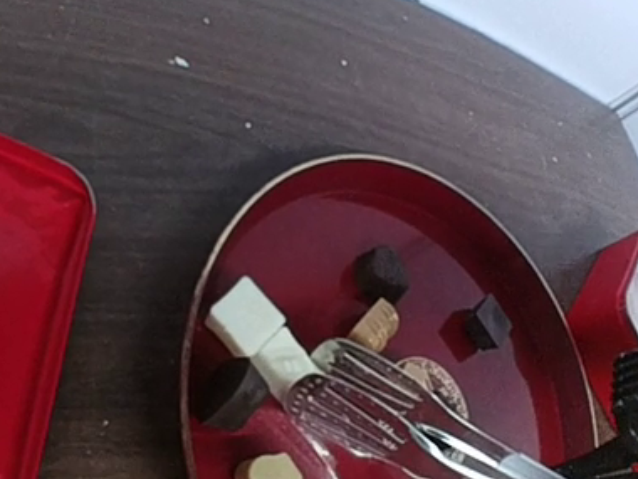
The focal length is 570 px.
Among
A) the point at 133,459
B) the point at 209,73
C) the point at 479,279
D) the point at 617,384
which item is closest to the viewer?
the point at 617,384

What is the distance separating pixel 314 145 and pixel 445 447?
195 millimetres

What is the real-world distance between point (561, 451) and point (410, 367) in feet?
0.509

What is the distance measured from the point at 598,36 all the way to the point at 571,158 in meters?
0.234

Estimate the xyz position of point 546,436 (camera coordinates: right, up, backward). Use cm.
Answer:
(16.0, -13.3, -35.5)

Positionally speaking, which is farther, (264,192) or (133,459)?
(264,192)

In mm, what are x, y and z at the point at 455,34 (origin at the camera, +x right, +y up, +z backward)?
(143, 212, -551)

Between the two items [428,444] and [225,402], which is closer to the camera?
[225,402]

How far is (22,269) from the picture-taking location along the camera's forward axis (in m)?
0.208

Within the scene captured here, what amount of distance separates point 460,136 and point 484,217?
0.107 metres

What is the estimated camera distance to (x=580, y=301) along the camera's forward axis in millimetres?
449

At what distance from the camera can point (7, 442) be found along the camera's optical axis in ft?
0.576

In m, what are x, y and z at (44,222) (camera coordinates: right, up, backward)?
(-0.116, 0.008, -0.221)

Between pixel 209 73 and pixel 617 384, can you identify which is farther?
pixel 209 73

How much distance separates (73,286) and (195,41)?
18.4cm

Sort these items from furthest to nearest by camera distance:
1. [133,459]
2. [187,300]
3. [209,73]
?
[209,73] → [187,300] → [133,459]

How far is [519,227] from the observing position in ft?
1.477

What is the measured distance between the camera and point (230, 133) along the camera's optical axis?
0.310 metres

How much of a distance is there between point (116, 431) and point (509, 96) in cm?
51.0

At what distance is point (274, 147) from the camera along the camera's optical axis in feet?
1.065

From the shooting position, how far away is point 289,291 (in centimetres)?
28.2

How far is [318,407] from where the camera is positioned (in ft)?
0.799

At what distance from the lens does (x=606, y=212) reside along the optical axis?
1.948 ft
